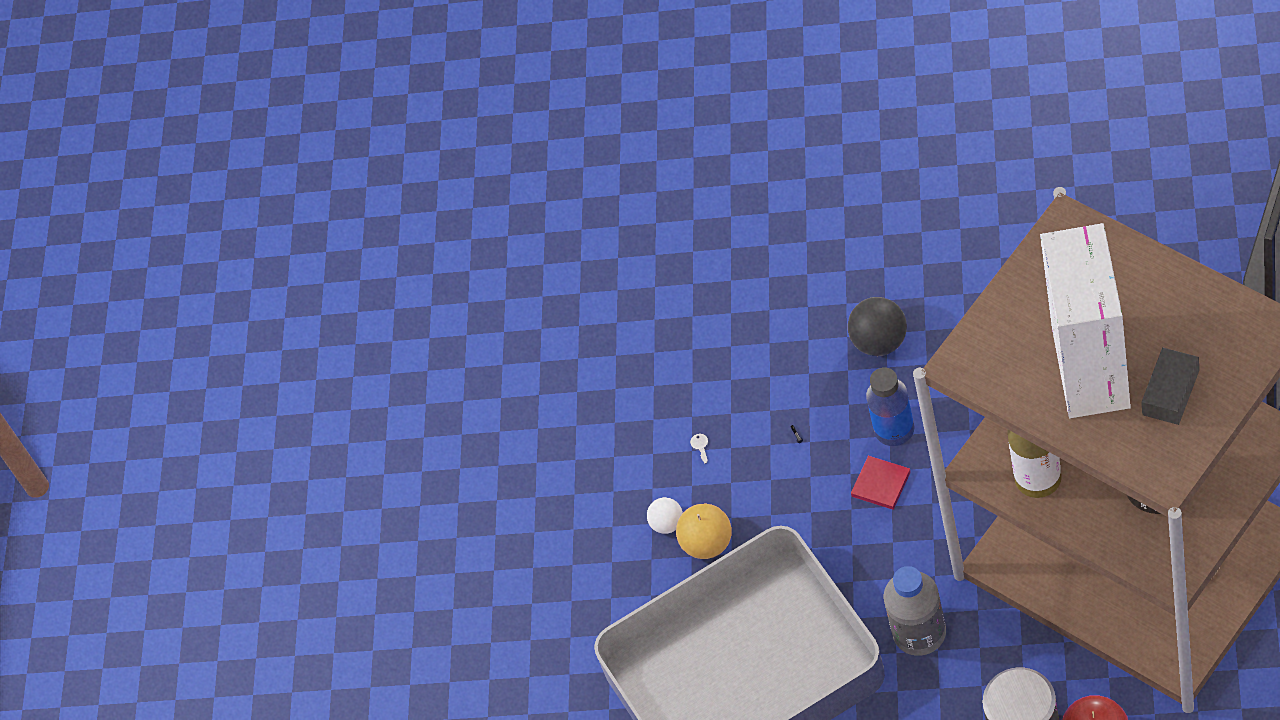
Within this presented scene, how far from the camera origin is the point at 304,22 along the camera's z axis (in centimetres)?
396.4

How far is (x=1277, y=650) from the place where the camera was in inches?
129.74

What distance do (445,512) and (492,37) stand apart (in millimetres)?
665

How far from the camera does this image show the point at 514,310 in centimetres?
368.4

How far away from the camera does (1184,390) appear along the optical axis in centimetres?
295.0

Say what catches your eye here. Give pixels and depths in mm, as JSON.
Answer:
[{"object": "bin", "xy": [744, 642], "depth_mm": 3406}, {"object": "key", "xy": [700, 445], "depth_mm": 3542}]

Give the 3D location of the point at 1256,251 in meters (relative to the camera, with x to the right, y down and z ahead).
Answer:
(0.692, -0.122, 3.536)

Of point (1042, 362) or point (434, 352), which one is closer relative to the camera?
point (1042, 362)

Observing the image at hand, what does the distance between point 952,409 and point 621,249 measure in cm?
45.5

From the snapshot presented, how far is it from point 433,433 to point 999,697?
0.78m

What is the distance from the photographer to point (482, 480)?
3573 mm

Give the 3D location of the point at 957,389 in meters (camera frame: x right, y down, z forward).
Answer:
(0.305, 0.028, 3.024)

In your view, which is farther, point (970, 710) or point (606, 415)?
point (606, 415)

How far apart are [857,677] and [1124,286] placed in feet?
1.75

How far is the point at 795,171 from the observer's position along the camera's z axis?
371.5 centimetres

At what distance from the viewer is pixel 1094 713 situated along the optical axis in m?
3.23

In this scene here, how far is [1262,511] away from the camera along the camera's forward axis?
3362 millimetres

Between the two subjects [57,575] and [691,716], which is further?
[57,575]
